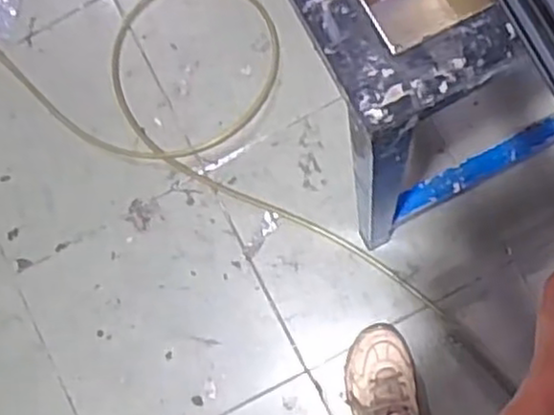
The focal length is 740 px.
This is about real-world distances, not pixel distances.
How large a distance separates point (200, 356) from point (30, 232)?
38.8 centimetres

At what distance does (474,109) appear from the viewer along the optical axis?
51.10 inches

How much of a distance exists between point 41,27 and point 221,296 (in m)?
0.609

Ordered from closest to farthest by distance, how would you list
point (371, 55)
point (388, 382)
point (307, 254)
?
point (371, 55), point (388, 382), point (307, 254)

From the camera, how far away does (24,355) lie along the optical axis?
1.304 meters

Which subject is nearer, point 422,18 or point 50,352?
point 422,18

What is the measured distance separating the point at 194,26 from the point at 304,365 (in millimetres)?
647

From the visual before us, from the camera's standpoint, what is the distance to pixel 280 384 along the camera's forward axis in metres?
1.265

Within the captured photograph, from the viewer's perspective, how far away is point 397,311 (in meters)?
1.257

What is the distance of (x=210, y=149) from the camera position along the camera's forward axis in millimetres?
1337

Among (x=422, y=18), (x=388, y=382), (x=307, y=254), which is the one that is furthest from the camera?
(x=307, y=254)

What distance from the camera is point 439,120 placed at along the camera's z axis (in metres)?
1.298

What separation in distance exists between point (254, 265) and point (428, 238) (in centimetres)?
30.5

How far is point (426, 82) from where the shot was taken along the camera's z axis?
19.77 inches

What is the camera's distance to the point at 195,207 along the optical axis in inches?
51.81

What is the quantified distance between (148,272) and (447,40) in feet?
2.961

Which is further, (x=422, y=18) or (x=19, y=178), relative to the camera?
(x=19, y=178)

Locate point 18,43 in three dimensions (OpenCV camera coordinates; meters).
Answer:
(-0.476, -0.302, 1.398)

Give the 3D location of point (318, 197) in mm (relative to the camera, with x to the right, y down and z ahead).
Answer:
(73, -17, 1293)

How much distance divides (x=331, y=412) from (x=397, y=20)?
801 millimetres

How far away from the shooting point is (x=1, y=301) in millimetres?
1315

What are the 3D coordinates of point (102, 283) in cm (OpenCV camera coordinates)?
(-30.7, 13.6, 132.0)

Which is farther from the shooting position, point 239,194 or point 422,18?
point 239,194
